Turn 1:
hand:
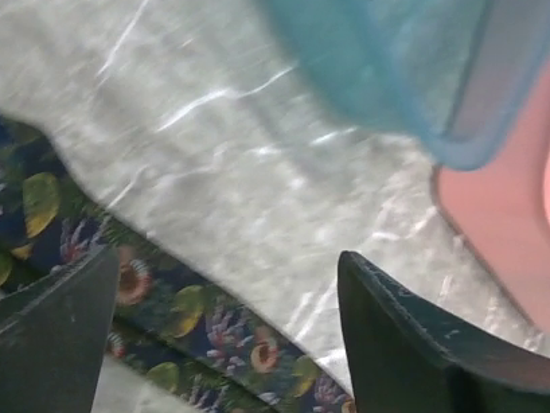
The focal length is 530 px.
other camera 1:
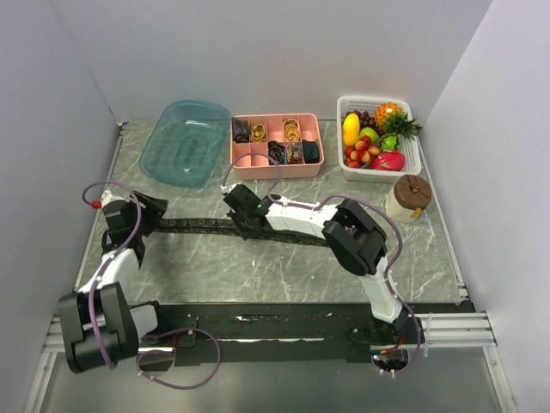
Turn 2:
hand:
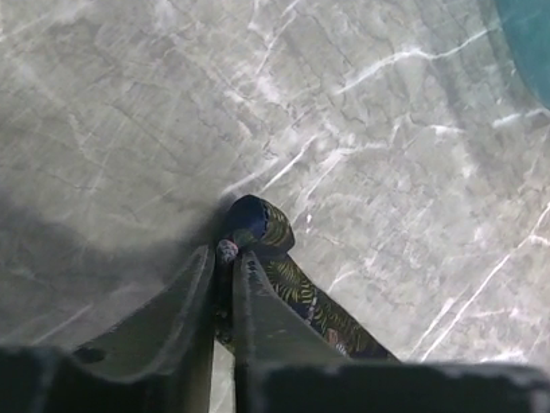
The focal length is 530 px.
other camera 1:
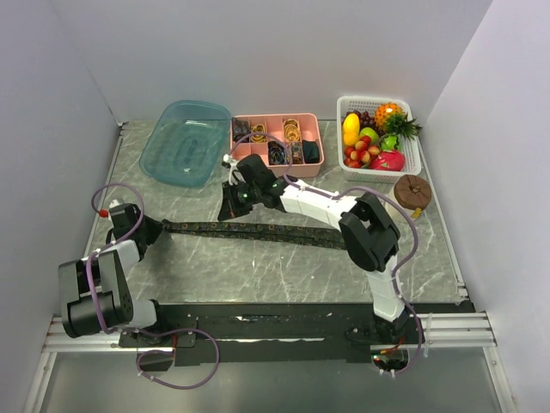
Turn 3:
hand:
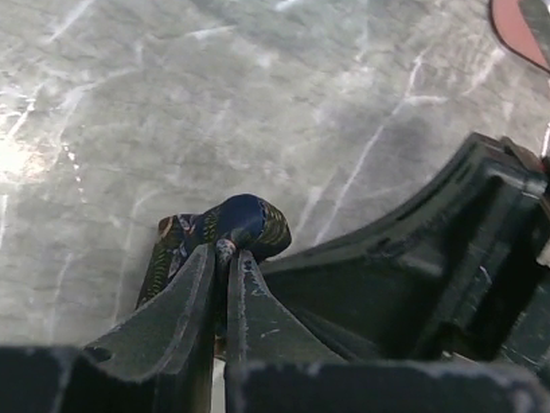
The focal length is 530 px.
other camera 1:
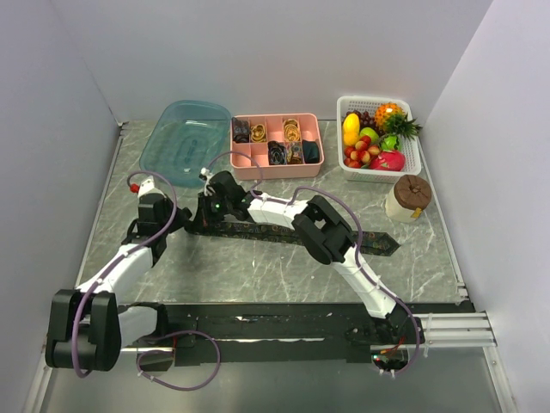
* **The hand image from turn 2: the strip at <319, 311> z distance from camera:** 0.18 m
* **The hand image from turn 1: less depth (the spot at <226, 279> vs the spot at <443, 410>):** the spot at <443, 410>
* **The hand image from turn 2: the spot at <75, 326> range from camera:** 0.14 m
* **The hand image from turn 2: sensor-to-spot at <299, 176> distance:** 0.18 m
